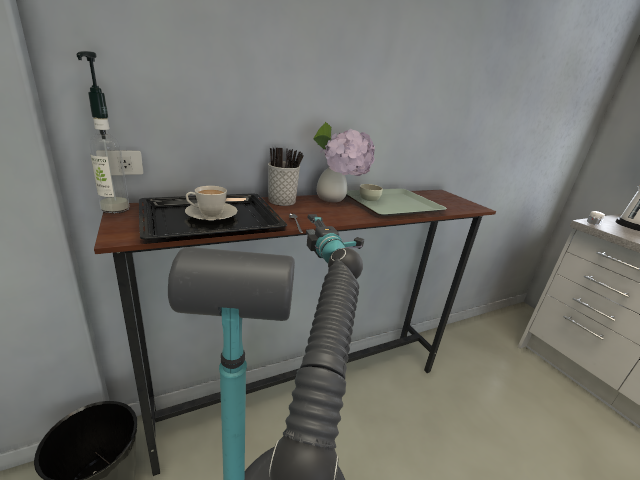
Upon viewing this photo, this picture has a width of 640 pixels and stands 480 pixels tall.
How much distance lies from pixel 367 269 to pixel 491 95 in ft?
3.47

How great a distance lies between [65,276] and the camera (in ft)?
3.42

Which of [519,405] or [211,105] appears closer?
[211,105]

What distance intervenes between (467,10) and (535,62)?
1.835 ft

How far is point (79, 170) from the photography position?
0.99 metres

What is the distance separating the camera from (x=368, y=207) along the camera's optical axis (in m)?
1.25

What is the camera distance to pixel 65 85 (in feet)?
2.95

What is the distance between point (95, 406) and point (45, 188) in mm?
817

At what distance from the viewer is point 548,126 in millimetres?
1898

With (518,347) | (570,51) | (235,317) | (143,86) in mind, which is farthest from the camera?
(518,347)

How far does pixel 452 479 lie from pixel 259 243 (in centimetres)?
127.1

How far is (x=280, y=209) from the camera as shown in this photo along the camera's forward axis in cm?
118.2

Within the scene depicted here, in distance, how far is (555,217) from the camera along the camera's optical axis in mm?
2371

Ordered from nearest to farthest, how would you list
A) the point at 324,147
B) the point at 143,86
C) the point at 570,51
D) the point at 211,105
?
the point at 143,86, the point at 211,105, the point at 324,147, the point at 570,51

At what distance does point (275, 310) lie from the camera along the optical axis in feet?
1.76

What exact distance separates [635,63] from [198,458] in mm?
3126

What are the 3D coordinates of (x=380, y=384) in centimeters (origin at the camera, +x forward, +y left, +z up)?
(176.6, -32.7, -78.2)

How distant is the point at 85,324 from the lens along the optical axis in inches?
44.76

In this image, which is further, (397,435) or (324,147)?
(397,435)

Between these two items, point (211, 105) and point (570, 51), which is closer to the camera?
point (211, 105)

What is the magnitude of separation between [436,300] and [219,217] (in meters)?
1.62

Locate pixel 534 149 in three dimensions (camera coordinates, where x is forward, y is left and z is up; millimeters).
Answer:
(1931, -1269, 536)

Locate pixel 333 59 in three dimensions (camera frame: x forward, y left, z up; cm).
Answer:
(119.1, -4.9, 65.9)
